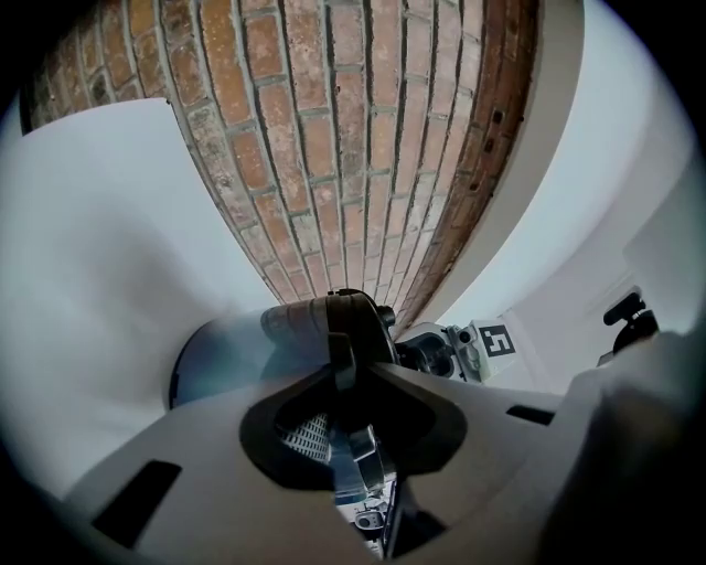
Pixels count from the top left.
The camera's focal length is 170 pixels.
Compute the depth of the point at [471, 146] in camera coordinates.
[A] 159 millimeters
[B] 265 millimeters
[C] 95 millimeters
[D] 57 millimeters
B
Is the point at [380, 217] farther from the camera than the point at [375, 257]?
[A] Yes
[B] No
B
Looking at this photo, what's the depth of the point at [194, 302]?
[A] 41 millimeters
[B] 181 millimeters
[C] 86 millimeters
B
How far back from the lens is the point at [453, 163]?
[A] 143 millimeters
[B] 1331 millimeters
[C] 301 millimeters
[D] 633 millimeters
C
